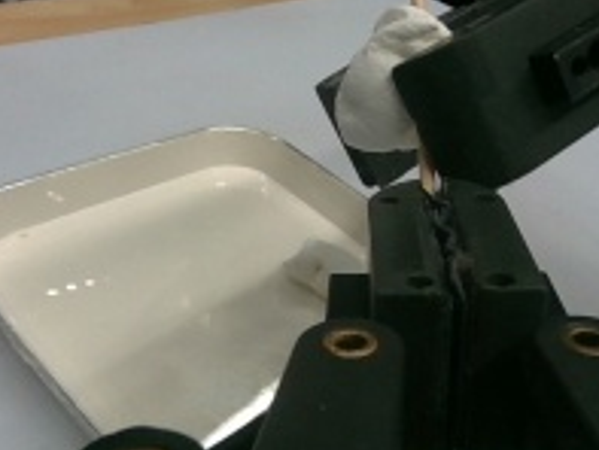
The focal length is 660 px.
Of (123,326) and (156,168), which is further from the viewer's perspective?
(156,168)

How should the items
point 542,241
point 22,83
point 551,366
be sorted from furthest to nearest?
point 22,83 → point 542,241 → point 551,366

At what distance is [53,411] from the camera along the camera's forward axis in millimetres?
208

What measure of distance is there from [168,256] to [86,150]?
0.08 m

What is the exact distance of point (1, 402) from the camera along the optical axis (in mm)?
208

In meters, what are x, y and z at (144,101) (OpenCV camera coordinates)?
(-0.081, -0.066, 0.360)

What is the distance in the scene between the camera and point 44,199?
0.880ft

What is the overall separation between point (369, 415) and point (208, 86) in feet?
1.12

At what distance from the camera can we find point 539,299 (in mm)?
75

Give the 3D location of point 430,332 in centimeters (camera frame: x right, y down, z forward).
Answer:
(1.6, 1.3, 7.8)

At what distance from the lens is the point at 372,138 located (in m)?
0.13

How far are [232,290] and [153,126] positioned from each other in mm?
124

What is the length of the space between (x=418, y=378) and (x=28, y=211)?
22.1 cm

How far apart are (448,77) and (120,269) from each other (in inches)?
7.41

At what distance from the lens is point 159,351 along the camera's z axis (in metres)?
0.23

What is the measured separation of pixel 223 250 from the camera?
27.5cm

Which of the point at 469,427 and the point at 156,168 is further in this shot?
the point at 156,168

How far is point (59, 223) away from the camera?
0.27 meters

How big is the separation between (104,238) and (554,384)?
0.23m

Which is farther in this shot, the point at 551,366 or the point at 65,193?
the point at 65,193

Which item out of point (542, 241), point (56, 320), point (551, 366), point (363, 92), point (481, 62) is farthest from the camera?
point (542, 241)

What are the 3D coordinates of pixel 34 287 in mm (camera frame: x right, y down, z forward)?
(-93, 22, 244)

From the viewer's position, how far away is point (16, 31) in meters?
0.43
